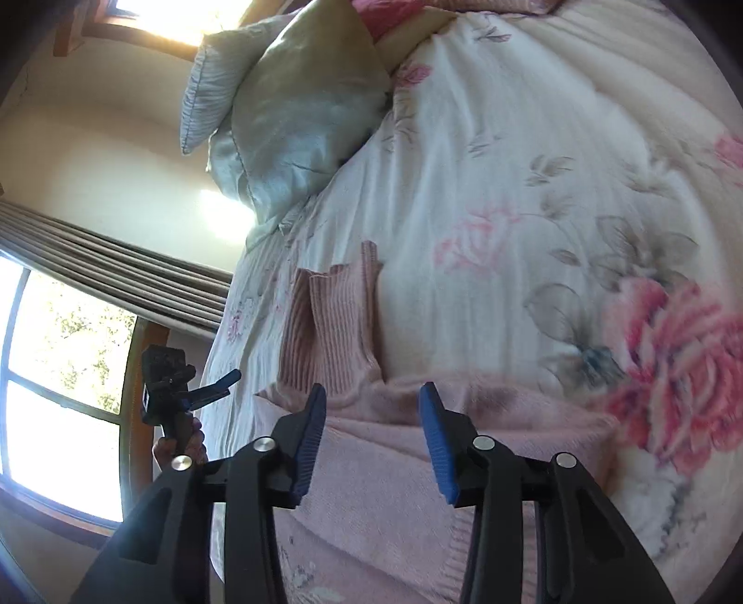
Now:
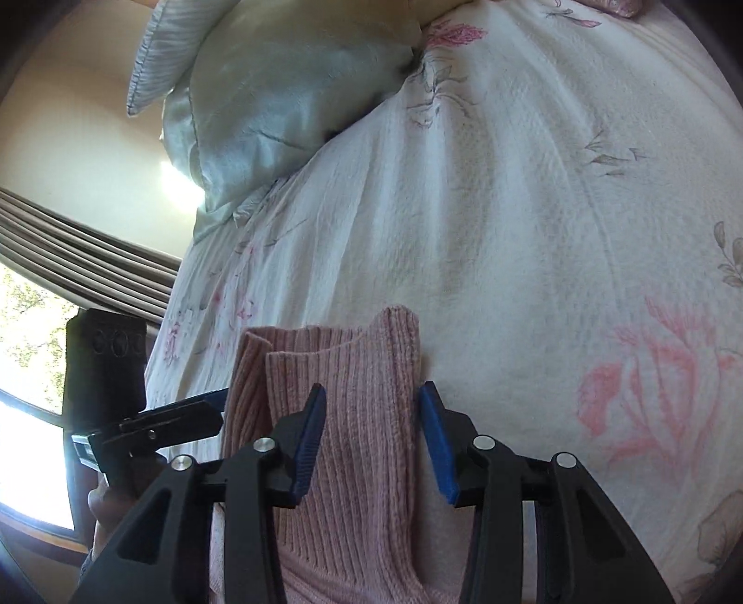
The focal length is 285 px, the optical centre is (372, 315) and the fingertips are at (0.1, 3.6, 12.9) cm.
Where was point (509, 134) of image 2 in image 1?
[430, 150]
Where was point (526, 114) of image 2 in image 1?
[441, 134]
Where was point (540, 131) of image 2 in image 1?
[445, 143]
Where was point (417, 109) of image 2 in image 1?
[388, 141]
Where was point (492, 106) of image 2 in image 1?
[425, 132]
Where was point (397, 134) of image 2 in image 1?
[376, 159]
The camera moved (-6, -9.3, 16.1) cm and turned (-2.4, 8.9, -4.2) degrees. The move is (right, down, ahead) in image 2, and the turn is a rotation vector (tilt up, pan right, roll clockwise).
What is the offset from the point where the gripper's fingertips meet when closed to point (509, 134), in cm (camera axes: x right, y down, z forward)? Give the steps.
Same point in image 1: (430, 150)
Lens distortion: too large to triangulate
Estimated depth ≈ 16.3 cm
Right of the camera ≈ 10.3 cm
Down from the camera ≈ -13.5 cm
Offset = (right, down, depth) - fingertips = (10.3, -13.5, 16.3) - (0.1, 3.6, 12.9) = (10.2, -17.1, 3.4) cm
Is that point where the fingertips would close? no
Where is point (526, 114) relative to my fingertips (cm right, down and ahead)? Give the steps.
Same point in image 1: (441, 134)
Lens distortion: too large to triangulate
Estimated depth ≈ 15.8 cm
Right of the camera ≈ 12.2 cm
Down from the camera ≈ -15.9 cm
Offset = (right, down, depth) - fingertips = (12.2, -15.9, 15.8) - (0.1, 3.6, 12.9) = (12.1, -19.5, 2.9) cm
Is that point where the fingertips would close? no
